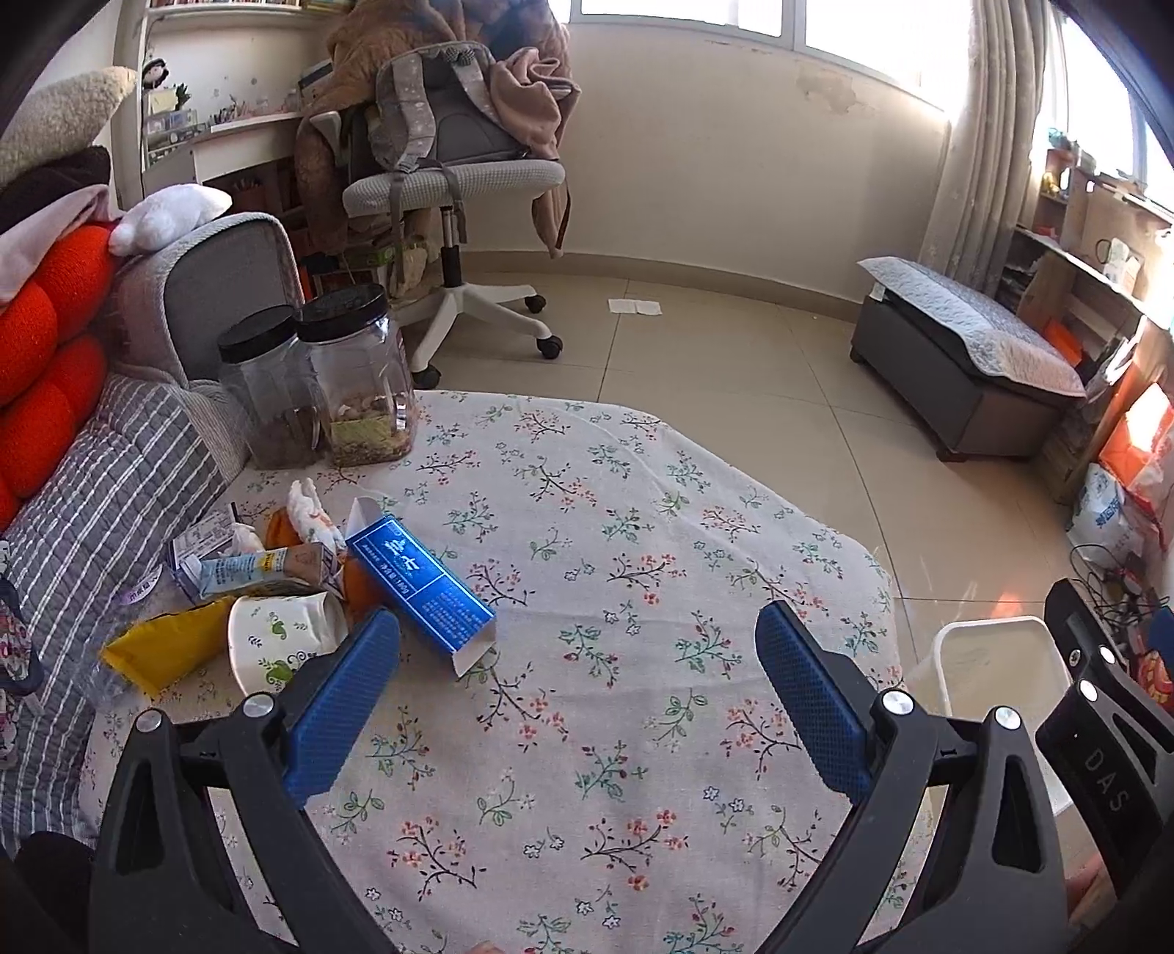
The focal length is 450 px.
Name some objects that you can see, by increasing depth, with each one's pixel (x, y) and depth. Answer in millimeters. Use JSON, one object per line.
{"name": "white paper cup", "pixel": [270, 639], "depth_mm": 232}
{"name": "blue box", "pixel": [458, 623], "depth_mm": 243}
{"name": "clear jar with black lid", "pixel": [265, 367], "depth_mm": 345}
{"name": "clear jar with black lid", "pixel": [365, 397], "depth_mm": 389}
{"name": "office chair", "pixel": [367, 193], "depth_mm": 666}

